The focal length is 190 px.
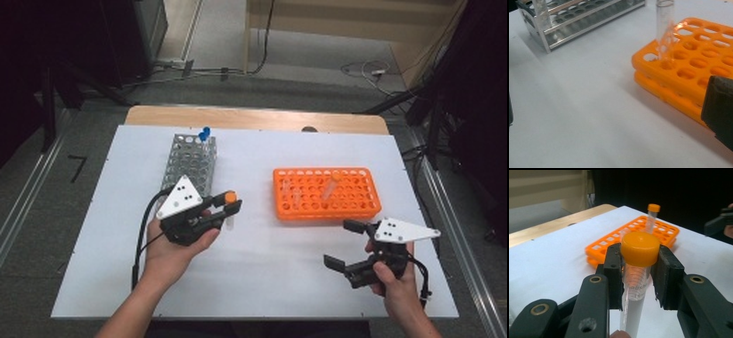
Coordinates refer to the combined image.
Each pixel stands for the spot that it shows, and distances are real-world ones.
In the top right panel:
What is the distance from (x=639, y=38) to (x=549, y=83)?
173 millimetres

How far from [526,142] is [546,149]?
30 mm

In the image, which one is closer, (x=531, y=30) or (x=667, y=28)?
(x=667, y=28)

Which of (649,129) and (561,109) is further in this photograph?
(561,109)

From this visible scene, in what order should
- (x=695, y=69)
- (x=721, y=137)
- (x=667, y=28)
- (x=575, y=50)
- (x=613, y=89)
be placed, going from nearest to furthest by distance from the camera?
(x=721, y=137)
(x=667, y=28)
(x=695, y=69)
(x=613, y=89)
(x=575, y=50)

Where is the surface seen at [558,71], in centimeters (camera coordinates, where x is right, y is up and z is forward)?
(-10.1, 2.0, 30.1)

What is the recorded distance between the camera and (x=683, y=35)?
0.844 ft

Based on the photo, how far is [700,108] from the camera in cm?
20.6

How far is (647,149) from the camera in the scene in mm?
203

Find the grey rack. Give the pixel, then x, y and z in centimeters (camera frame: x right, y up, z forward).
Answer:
[582, 8], at (-7.1, 13.9, 34.8)

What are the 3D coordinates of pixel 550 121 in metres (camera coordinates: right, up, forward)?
(-0.089, -0.047, 0.234)

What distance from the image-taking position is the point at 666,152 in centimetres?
20.1

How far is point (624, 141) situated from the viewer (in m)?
0.211

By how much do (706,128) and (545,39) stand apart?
271 mm

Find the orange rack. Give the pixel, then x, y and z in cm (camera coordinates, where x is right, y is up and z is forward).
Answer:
[711,61], at (9.4, 2.3, 21.9)

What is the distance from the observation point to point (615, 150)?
0.204 metres

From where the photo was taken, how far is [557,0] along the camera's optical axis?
0.323 metres

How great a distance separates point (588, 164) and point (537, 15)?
0.775 feet

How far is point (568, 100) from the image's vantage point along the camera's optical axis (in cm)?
25.7
